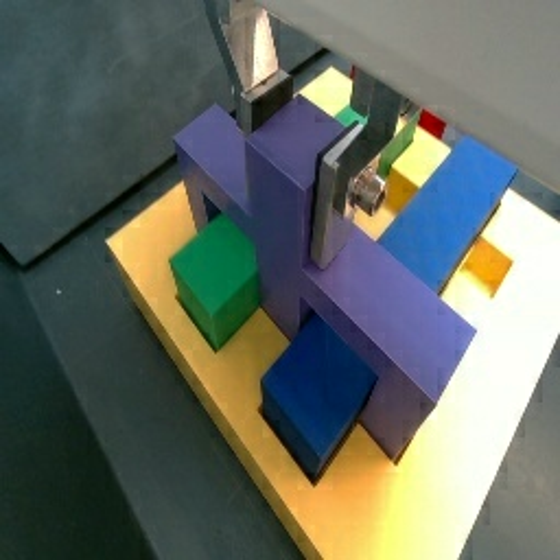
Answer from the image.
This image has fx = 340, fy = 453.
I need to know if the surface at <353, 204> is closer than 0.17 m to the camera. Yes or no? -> yes
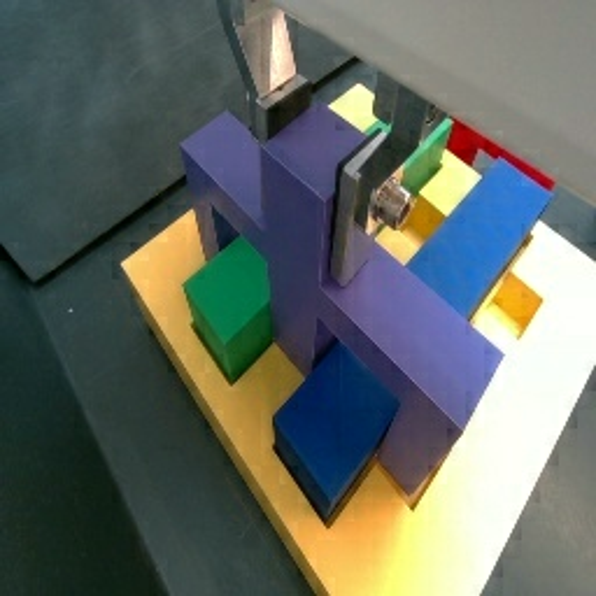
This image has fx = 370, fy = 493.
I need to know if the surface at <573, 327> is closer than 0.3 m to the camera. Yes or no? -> yes
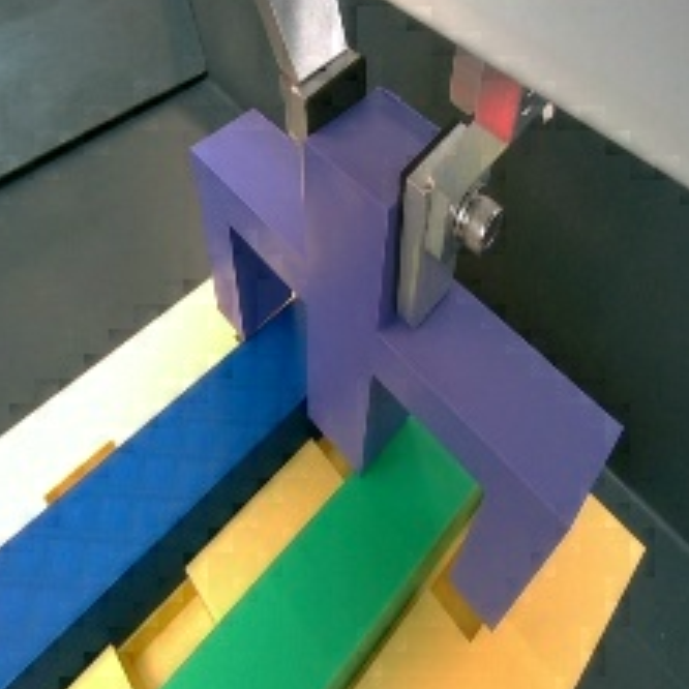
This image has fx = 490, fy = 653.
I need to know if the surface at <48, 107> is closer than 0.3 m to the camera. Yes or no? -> no
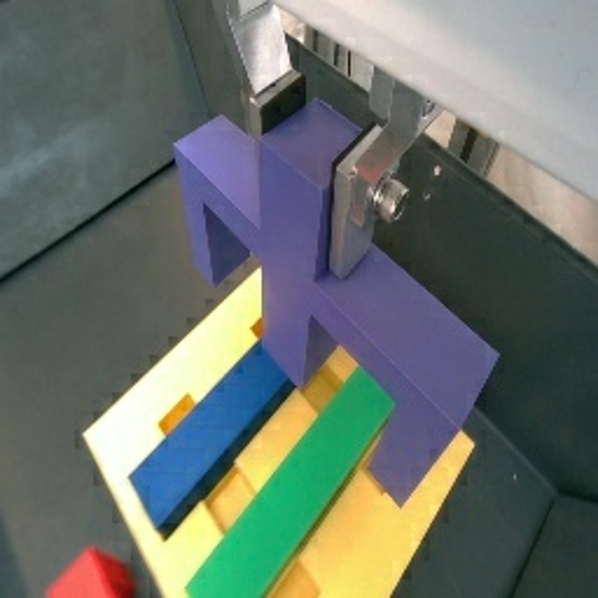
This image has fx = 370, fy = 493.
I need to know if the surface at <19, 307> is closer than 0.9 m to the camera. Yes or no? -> yes
